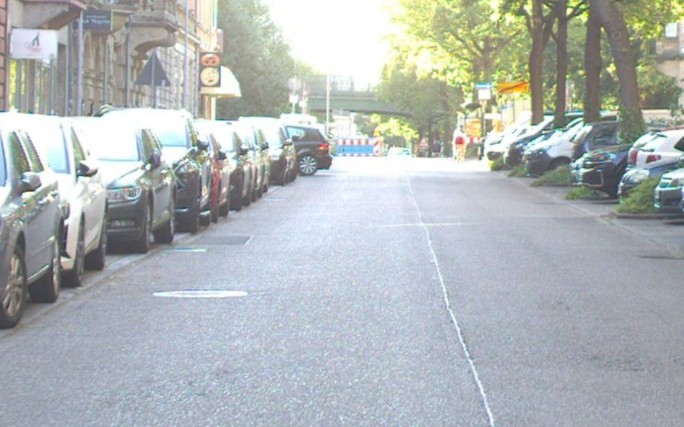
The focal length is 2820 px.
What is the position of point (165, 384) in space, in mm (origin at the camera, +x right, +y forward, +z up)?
(-983, 15743, -946)

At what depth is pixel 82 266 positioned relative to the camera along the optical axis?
22716mm

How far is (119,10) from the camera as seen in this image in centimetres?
6987

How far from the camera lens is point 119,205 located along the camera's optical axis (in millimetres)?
25708

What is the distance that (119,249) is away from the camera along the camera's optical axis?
26.8 meters

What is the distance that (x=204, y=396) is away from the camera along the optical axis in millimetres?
15091

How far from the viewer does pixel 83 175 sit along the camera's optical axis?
80.7 ft

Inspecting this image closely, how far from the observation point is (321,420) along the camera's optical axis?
13.8m

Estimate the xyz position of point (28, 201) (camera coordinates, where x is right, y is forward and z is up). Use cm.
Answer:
(-220, 1984, 8)

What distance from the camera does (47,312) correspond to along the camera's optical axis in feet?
68.4

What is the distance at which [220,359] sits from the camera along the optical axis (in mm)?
17387

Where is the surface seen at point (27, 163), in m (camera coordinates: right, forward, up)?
(-2.27, 20.49, 0.36)
